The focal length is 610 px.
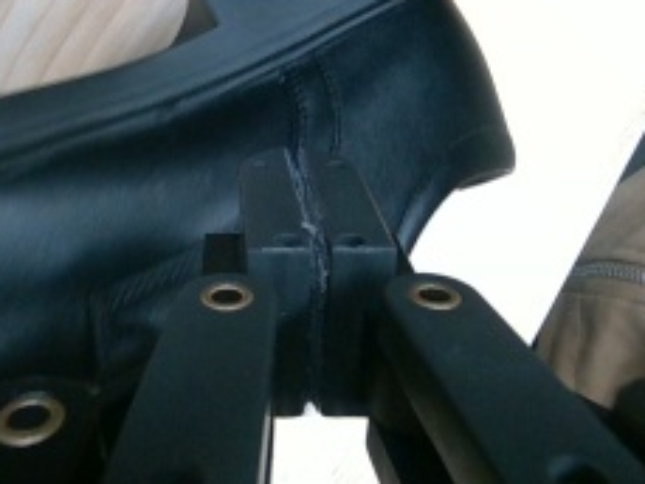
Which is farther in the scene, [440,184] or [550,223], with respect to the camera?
[550,223]

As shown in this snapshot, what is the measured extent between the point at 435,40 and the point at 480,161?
3.8cm

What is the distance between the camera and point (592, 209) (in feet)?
0.88

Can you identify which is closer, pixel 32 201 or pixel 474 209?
pixel 32 201

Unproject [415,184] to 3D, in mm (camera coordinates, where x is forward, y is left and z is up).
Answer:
(179, -26, 17)

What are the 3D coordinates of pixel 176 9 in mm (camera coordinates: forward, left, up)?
(223, 56, 88)

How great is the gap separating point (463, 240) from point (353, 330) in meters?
0.17

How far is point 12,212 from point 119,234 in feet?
0.10

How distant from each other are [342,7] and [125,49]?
0.297 feet

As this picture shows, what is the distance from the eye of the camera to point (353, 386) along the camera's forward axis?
93mm

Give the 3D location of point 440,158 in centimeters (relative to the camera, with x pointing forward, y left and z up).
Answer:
(18.0, -3.3, 2.4)

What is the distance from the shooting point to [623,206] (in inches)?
12.38

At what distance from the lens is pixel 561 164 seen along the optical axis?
0.27 meters

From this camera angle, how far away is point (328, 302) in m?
0.09

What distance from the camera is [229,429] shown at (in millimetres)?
57

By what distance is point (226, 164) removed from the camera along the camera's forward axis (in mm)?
181

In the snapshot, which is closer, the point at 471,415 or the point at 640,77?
the point at 471,415

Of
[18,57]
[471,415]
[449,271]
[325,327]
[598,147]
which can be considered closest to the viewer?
[471,415]

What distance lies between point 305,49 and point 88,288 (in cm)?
9.6

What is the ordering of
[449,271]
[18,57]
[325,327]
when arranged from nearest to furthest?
1. [325,327]
2. [18,57]
3. [449,271]

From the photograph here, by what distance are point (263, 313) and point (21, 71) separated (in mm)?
180

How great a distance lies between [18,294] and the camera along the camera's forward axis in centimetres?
17.4

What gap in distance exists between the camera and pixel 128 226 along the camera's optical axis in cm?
17.9
